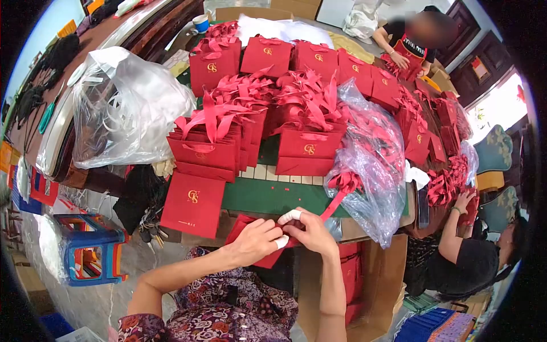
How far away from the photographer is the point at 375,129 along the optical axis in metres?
0.42

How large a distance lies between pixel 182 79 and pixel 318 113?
485 mm

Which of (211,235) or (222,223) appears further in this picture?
(222,223)

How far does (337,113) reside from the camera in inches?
13.27

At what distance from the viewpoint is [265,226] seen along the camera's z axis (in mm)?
316

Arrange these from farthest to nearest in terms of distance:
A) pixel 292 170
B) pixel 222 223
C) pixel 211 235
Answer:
pixel 292 170
pixel 222 223
pixel 211 235

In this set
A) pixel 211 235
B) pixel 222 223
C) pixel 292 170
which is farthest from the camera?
pixel 292 170

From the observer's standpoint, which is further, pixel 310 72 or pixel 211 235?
pixel 310 72

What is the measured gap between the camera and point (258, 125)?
391mm

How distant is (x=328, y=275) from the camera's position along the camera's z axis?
1.048ft

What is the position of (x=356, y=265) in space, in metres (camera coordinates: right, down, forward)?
(0.433, 0.457, 0.671)

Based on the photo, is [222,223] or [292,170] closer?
[222,223]

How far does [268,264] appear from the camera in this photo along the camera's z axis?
1.344 feet

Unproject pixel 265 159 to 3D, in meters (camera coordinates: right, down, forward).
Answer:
(-0.002, -0.027, 0.460)

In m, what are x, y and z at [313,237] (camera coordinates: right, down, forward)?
(0.096, 0.135, 0.326)

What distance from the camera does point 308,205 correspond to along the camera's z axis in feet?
1.42

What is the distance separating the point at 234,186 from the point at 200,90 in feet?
1.00

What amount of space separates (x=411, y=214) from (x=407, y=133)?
289 mm

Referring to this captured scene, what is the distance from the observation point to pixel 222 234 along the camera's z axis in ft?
1.32

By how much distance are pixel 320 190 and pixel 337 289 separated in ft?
0.86

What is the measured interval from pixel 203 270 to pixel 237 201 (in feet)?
0.62

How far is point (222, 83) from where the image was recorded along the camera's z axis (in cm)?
40.5

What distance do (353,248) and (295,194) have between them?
537 mm
